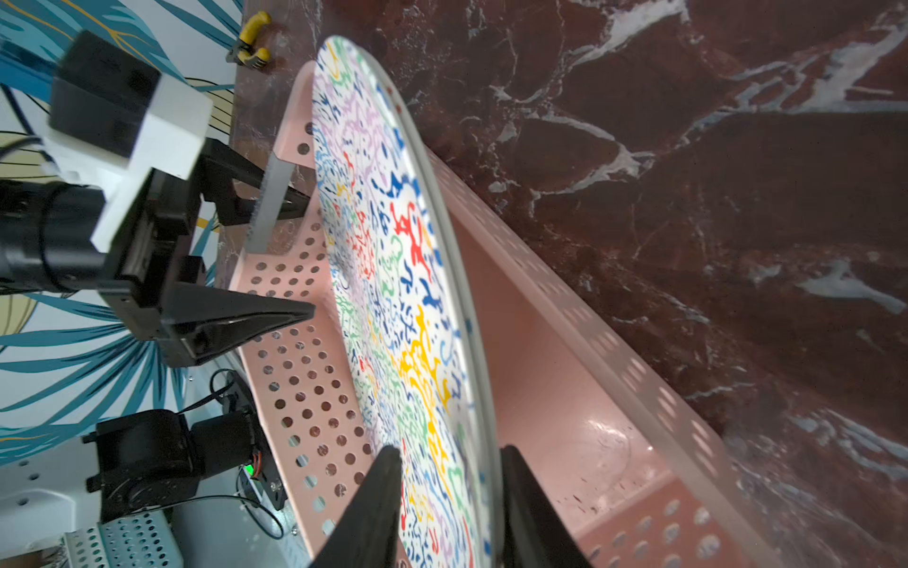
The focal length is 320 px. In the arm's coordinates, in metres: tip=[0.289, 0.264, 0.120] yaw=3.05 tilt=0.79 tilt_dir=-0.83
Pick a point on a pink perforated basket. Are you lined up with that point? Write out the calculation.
Pink perforated basket: pixel (625, 458)
Going straight down, the gripper lands at: (563, 381)
Error right in the image ~ 0.031 m
Error up in the image ~ -0.031 m
Image right, in the arm's axes = (cos(yaw), sin(yaw)) = (cos(3.05), sin(3.05)) = (-0.996, 0.091)
Image up, in the arm's axes = (-sin(yaw), cos(yaw)) = (-0.091, -0.996)
Move = error right * image right + error up * image up = 0.031 * (-0.996, 0.091) + (-0.031) * (-0.091, -0.996) = (-0.028, 0.034) m
Target = tip + move = (0.289, 0.264) + (-0.028, 0.034) = (0.261, 0.298) m
Length of the move = sqrt((-0.028)**2 + 0.034**2) = 0.044 m
Lined up (within 0.02 m)? 0.044 >= 0.02, so no
